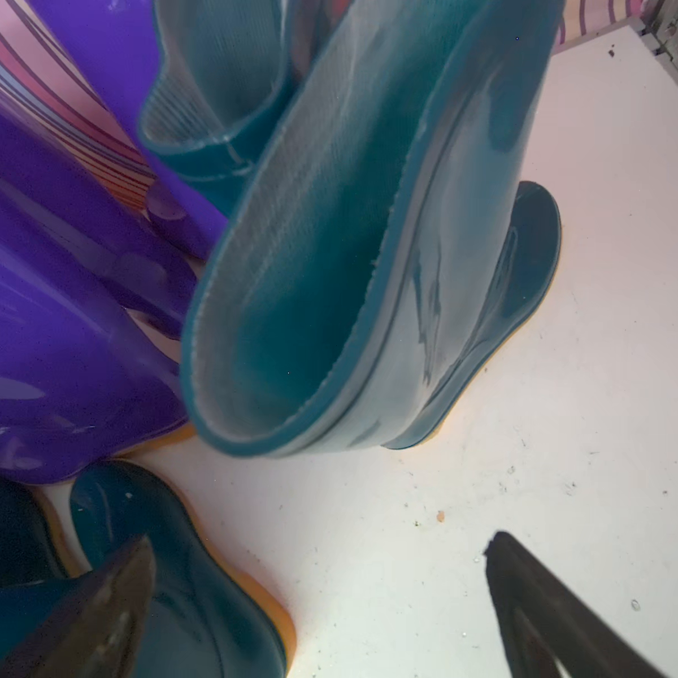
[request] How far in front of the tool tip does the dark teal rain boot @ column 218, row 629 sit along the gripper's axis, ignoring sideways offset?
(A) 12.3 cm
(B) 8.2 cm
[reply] B
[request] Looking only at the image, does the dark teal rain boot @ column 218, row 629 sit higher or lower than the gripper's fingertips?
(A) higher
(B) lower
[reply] B
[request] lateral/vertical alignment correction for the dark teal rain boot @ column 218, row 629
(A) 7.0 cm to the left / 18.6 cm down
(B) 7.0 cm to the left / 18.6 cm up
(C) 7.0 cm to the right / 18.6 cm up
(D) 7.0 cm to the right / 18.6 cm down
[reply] A
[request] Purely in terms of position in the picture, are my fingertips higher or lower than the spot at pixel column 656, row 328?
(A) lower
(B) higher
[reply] A
